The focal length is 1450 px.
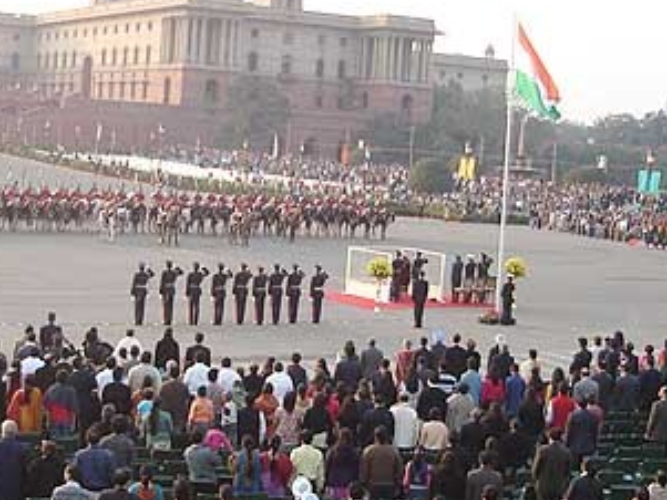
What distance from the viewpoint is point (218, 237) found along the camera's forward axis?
49.0 meters

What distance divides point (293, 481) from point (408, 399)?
18.0ft

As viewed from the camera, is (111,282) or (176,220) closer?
(111,282)

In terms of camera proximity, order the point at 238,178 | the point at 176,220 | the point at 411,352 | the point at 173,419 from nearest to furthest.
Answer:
the point at 173,419, the point at 411,352, the point at 176,220, the point at 238,178

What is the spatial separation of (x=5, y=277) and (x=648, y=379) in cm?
1880

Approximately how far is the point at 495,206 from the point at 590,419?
184ft

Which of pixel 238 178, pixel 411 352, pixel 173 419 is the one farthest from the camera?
pixel 238 178

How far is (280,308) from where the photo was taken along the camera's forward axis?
103ft

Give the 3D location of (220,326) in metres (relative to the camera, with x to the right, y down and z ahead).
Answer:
(-2.29, 1.55, 29.39)

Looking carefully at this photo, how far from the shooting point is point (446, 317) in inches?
1323

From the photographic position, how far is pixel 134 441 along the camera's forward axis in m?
14.9

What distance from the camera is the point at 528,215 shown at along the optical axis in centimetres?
7161

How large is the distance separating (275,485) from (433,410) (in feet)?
13.3

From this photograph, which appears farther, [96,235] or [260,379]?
[96,235]

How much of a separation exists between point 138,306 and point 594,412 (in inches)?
509

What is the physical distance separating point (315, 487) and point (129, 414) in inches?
131

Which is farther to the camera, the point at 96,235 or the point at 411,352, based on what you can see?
the point at 96,235

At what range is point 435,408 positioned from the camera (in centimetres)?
1752

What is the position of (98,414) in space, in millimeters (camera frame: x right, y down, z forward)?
(-2703, 1902, 16611)

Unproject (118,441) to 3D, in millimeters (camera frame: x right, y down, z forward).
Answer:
(-1981, 1768, 13317)

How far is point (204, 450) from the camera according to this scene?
13.7 meters

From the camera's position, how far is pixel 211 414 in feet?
51.4

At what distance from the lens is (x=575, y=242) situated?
60.5 m
